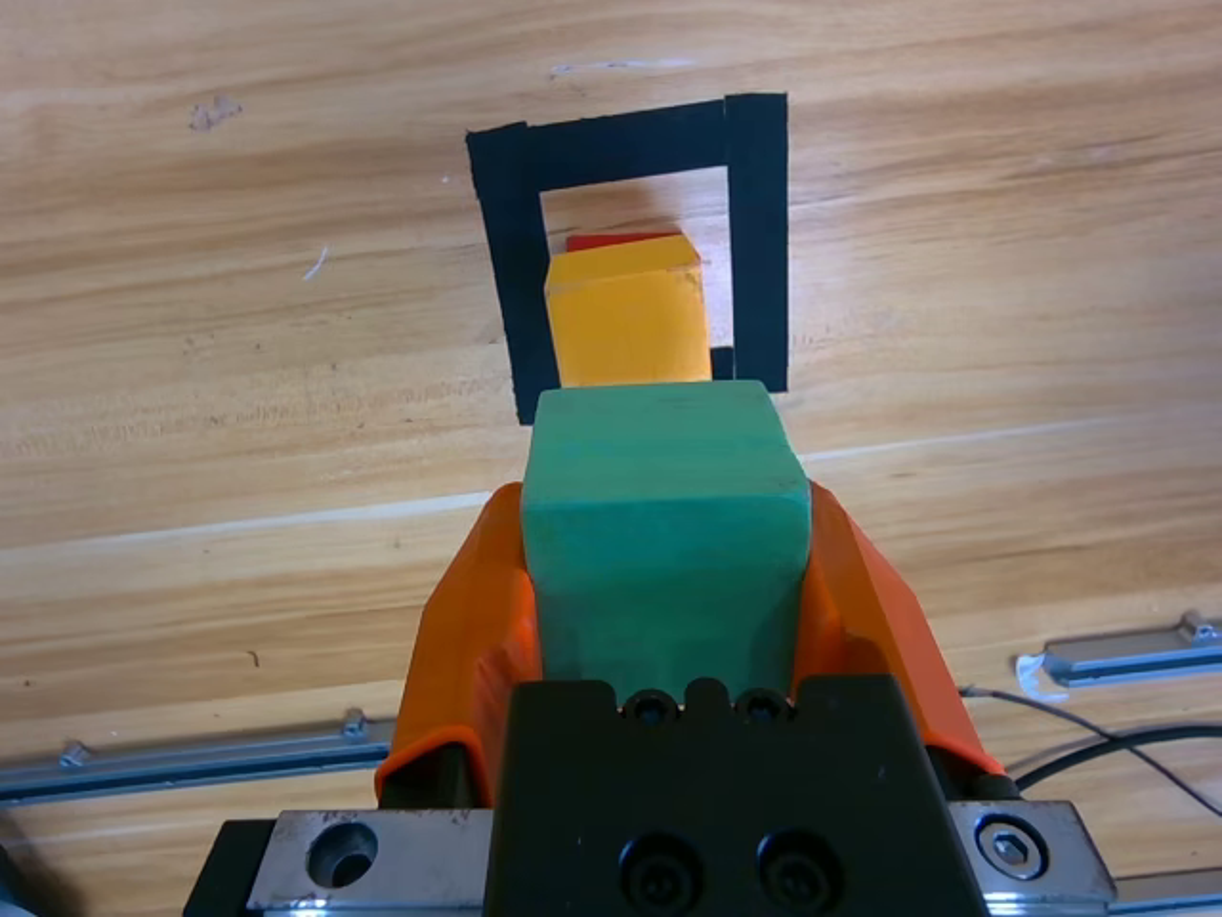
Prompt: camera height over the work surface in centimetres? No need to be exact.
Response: 26

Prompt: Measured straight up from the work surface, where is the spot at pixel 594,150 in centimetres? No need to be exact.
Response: 0

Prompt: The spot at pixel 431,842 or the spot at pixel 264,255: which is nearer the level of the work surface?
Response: spot at pixel 264,255

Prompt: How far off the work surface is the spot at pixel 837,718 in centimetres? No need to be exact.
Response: 20

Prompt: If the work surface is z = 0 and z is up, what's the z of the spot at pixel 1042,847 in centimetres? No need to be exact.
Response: 21

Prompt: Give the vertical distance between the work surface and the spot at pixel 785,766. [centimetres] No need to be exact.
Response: 21

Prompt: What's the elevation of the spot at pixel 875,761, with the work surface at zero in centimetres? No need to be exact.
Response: 21

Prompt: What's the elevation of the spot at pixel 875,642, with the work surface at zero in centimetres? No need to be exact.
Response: 19

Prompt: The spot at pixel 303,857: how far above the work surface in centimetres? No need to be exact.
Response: 21

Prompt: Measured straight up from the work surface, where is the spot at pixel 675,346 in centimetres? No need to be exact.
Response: 8

